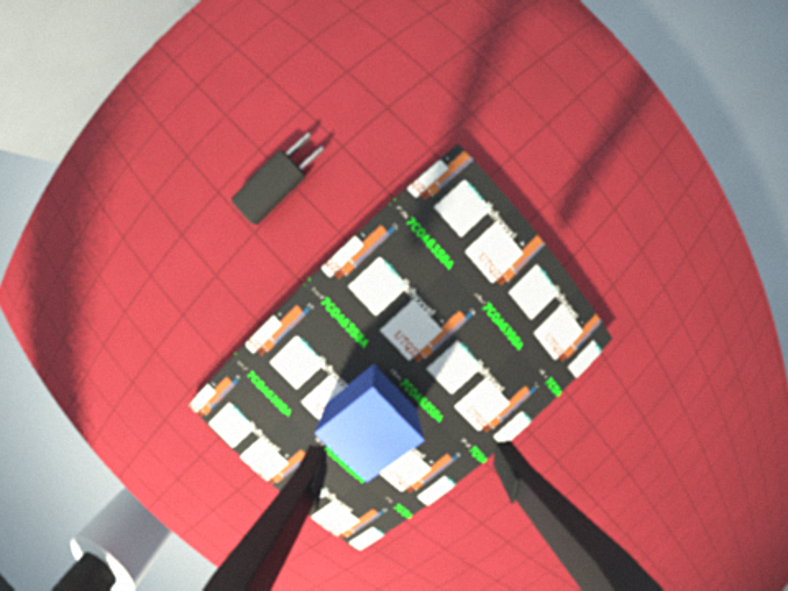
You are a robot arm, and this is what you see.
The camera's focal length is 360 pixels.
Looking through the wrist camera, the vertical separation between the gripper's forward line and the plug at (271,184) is 12.4 cm up.
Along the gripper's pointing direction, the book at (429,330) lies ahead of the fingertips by 8.1 cm.
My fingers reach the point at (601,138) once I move 14.7 cm to the right, 17.0 cm up and 9.8 cm forward.
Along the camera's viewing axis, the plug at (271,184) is 20.1 cm out.
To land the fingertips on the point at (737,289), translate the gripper 32.2 cm to the right, 6.0 cm up and 9.7 cm forward.
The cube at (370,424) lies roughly 4.2 cm from the fingertips.
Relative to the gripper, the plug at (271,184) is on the left.
